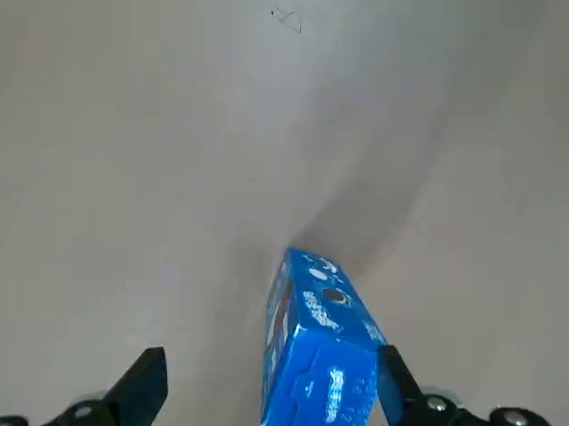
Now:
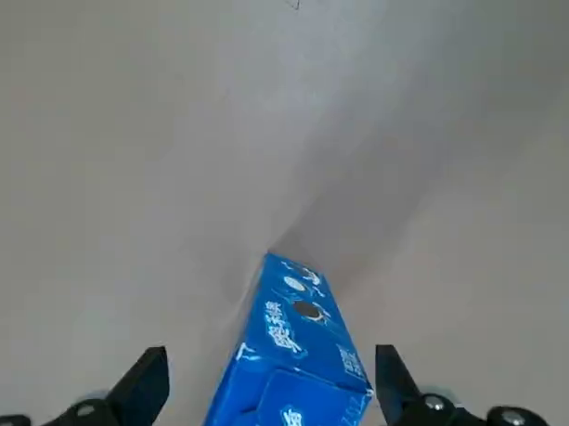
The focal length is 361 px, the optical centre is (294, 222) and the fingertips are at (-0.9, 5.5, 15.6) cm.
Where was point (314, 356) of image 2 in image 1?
[348, 330]
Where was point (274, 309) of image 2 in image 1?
[310, 297]
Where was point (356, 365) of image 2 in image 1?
[378, 334]
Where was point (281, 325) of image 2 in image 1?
[319, 309]
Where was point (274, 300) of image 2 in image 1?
[308, 289]
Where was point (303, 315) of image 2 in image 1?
[331, 299]
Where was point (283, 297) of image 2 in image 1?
[313, 286]
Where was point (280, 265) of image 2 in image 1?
[303, 259]
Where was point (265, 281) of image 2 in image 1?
[296, 274]
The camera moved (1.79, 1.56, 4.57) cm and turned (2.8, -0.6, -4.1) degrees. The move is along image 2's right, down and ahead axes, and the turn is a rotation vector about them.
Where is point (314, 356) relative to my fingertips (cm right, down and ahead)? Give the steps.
In image 1: (348, 330)
Lens distortion: small
Without the rotation = (348, 330) rotated by (-2.8, 0.6, 4.1) degrees = (344, 354)
Shift in x = 344 - 314 = 30 px
Pixels from centre = 344 - 294 = 50 px
Depth = (focal length × move right - pixels from centre × move ahead) / shift = (361 × 1.79 - 50 × 4.57) / 30 = (646.19 - 228.5) / 30 = 417.69 / 30 = 13.9 cm
Right of the camera = (x - centre x) × depth / focal length = (314 - 294) × 13.9 / 361 = 0.8 cm
Down from the camera = (y - centre y) × depth / focal length = (356 - 222) × 13.9 / 361 = 5.2 cm
Offset = (right, down, depth) - fingertips = (0.8, 5.2, 13.9) - (-0.9, 5.5, 15.6) = (1.7, -0.3, -1.7) cm
Between the fingers? yes
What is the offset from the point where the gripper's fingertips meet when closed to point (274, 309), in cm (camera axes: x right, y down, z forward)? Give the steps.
In image 1: (310, 297)
Lens distortion: small
Without the rotation = (310, 297) rotated by (-2.8, 0.6, 4.1) degrees = (308, 317)
Shift in x = 308 - 274 = 34 px
Pixels from centre = 308 - 294 = 14 px
Depth = (focal length × move right - pixels from centre × move ahead) / shift = (361 × 1.79 - 14 × 4.57) / 34 = (646.19 - 63.98) / 34 = 582.21 / 34 = 17.1 cm
Right of the camera = (x - centre x) × depth / focal length = (274 - 294) × 17.1 / 361 = -0.9 cm
Down from the camera = (y - centre y) × depth / focal length = (309 - 222) × 17.1 / 361 = 4.1 cm
Offset = (right, down, depth) - fingertips = (-0.9, 4.1, 17.1) - (-0.9, 5.5, 15.6) = (0.0, -1.4, 1.5) cm
Between the fingers? no
